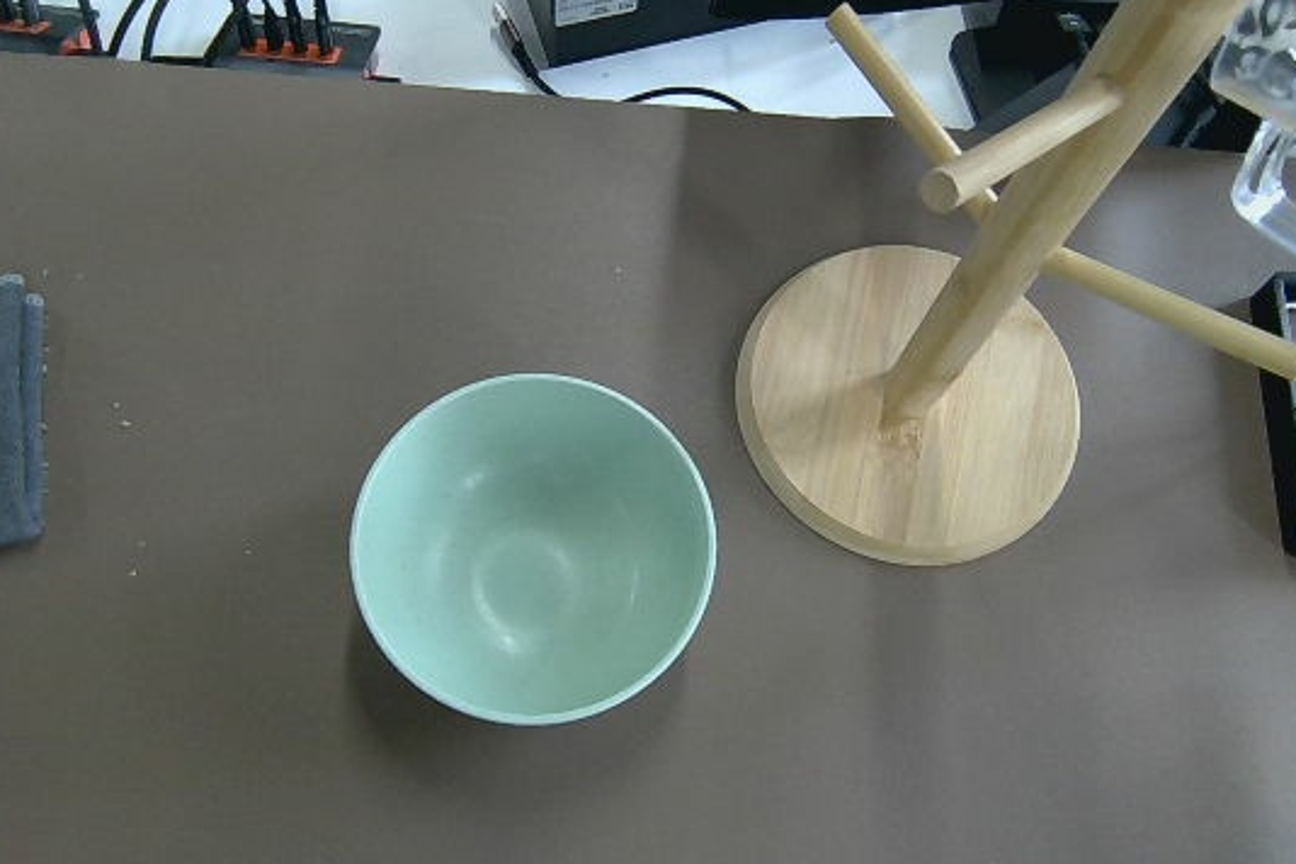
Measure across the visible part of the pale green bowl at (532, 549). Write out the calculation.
True size: about 13.3 cm
Edge pixels: (350, 549), (714, 549)
Size in pixels = 714 - 350 = 364 px
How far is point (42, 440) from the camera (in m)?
0.477
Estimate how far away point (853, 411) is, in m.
0.483
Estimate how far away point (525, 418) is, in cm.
44.3
